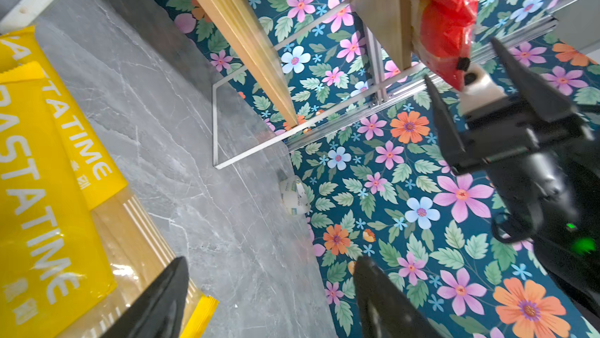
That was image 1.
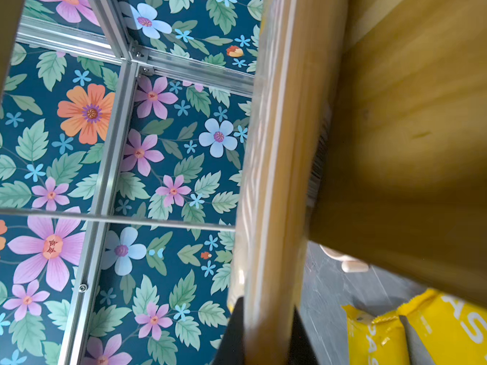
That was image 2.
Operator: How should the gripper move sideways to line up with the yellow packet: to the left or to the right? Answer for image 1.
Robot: Left.
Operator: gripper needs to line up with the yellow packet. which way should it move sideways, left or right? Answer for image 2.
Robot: Right.
